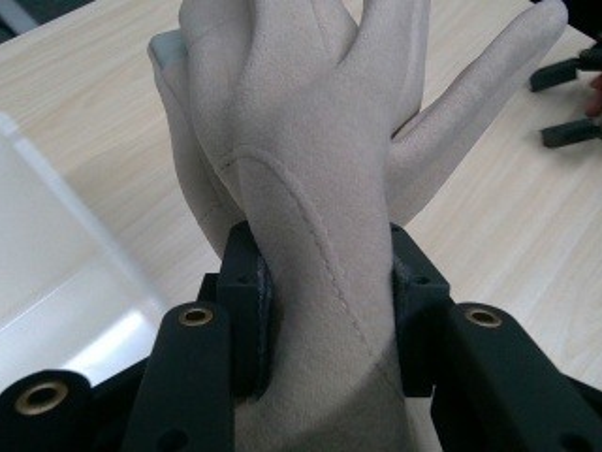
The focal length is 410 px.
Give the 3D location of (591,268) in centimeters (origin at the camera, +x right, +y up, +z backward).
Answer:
(23.9, -3.5, -34.8)

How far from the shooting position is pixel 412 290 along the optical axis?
80 millimetres

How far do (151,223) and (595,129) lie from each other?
1.265 feet

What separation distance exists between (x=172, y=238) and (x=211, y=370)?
0.26 m

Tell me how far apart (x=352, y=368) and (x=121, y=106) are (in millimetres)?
352

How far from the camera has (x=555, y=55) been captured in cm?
47.0

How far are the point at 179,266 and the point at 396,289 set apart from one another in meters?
0.24

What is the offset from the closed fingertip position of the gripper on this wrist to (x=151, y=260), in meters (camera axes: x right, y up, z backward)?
(-0.114, -0.018, -0.182)

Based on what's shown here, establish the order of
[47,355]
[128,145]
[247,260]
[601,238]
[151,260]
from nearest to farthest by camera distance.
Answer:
[247,260] → [47,355] → [151,260] → [128,145] → [601,238]

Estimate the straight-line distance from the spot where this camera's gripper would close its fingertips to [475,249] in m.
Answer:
0.27

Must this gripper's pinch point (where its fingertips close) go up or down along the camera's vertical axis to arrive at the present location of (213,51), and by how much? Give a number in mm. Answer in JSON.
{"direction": "up", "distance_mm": 58}

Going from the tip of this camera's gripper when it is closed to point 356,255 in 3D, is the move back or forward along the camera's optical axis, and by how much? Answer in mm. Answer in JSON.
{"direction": "back", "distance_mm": 31}

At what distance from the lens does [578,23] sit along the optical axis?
0.53 m

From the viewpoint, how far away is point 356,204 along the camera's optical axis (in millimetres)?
86

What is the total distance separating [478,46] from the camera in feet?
1.51

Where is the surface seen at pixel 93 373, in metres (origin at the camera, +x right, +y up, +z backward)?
(-0.134, -0.095, -0.255)

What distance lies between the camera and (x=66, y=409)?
0.06 meters

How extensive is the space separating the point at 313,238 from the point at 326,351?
0.072 feet

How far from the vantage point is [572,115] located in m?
0.43

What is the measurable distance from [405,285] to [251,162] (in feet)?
0.13

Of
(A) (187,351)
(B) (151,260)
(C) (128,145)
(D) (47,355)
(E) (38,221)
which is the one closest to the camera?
(A) (187,351)

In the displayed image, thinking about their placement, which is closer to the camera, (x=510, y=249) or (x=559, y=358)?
(x=559, y=358)

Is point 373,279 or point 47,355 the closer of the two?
point 373,279

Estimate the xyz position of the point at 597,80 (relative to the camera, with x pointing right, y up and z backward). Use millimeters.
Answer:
(293, 145, -419)

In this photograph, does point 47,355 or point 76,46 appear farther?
point 76,46

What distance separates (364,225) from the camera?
8.6 centimetres

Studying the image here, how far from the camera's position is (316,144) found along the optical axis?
8.7 cm
